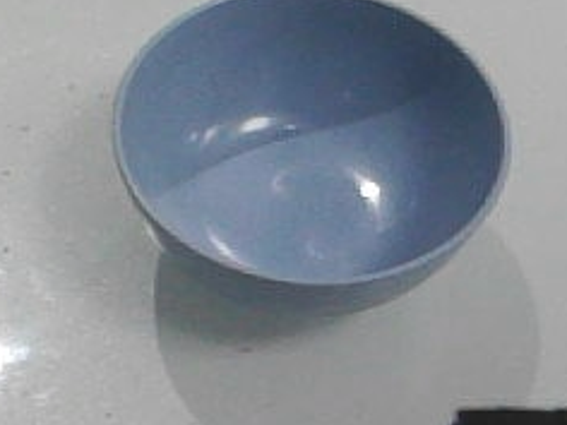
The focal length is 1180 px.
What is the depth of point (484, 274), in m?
0.428
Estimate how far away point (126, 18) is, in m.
0.511
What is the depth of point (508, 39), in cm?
50.2
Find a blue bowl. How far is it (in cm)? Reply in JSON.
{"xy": [313, 145], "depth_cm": 45.8}
